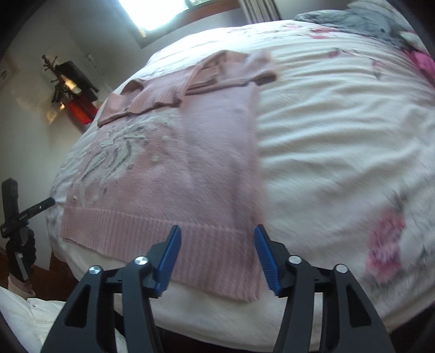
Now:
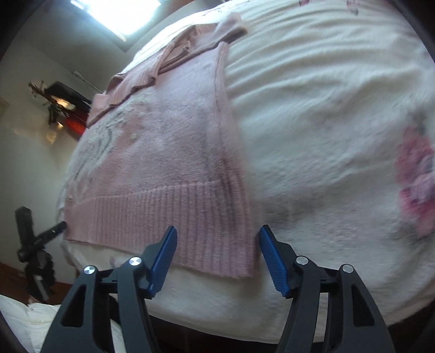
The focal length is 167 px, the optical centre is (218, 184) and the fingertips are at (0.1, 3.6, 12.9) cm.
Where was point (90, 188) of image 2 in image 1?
[103, 199]
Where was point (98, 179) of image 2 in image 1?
[114, 193]
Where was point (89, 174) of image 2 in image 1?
[102, 183]
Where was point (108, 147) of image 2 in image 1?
[126, 162]
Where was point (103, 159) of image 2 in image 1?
[121, 173]
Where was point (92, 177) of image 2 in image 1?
[106, 189]
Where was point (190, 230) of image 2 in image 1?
[214, 263]
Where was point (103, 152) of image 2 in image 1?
[121, 165]
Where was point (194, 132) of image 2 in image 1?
[225, 181]
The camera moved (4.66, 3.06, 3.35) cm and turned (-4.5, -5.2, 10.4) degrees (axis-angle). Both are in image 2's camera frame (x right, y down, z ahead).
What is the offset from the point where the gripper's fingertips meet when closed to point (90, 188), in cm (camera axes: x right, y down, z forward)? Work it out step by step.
Same point in image 1: (103, 199)
Lens distortion: too large to triangulate
Depth by eye ≈ 22.4 cm
Right of the camera ≈ -22.1 cm
Down from the camera ≈ 0.7 cm
Offset = (right, down, depth) - fingertips = (-22.1, 0.7, 22.4) - (0.1, 3.6, 12.9) = (-22.2, -2.9, 9.5) cm
Between the fingers? no
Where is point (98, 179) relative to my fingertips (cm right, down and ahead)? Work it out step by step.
Same point in image 1: (114, 193)
Lens distortion: too large to triangulate
Depth by eye ≈ 22.0 cm
Right of the camera ≈ -19.6 cm
Down from the camera ≈ -0.7 cm
Offset = (right, down, depth) - fingertips = (-19.6, -0.7, 22.0) - (0.1, 3.6, 12.9) = (-19.7, -4.3, 9.1) cm
Between the fingers? no
